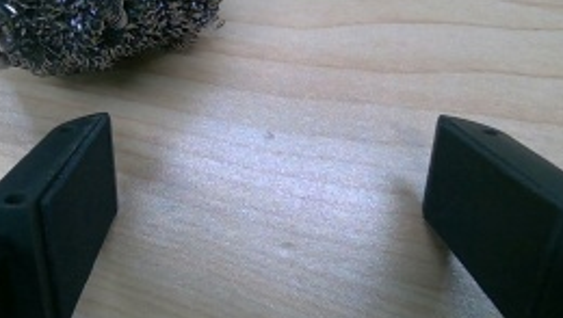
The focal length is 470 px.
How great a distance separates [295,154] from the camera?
0.11m

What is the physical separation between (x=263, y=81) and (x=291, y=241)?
4.2cm

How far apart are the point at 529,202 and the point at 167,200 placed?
70 millimetres

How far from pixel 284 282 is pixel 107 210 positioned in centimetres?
4.0

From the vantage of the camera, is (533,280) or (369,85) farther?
(369,85)

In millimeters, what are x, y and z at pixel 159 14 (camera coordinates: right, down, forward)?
(-26, -31, 98)

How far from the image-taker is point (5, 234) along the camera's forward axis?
0.06m

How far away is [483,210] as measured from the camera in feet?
0.26

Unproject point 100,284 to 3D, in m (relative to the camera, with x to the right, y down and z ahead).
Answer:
(-0.038, 0.026, 0.096)

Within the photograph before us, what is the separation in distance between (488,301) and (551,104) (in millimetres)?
57

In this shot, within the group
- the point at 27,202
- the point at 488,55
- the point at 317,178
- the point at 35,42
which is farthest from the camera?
the point at 488,55

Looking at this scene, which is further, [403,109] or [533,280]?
[403,109]

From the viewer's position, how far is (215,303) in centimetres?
9.7

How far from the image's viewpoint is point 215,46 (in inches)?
4.90

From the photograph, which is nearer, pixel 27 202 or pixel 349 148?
pixel 27 202

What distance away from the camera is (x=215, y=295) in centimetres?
9.8

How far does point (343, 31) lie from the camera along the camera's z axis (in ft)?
0.43

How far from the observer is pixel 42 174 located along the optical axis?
67mm

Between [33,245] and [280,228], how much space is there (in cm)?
5.6

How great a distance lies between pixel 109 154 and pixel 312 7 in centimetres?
7.5

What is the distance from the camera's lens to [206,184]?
4.25 inches

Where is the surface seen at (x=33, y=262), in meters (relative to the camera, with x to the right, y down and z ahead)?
(-0.034, 0.014, 0.061)

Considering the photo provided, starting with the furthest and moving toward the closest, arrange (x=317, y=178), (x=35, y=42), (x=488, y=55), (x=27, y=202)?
(x=488, y=55)
(x=317, y=178)
(x=35, y=42)
(x=27, y=202)
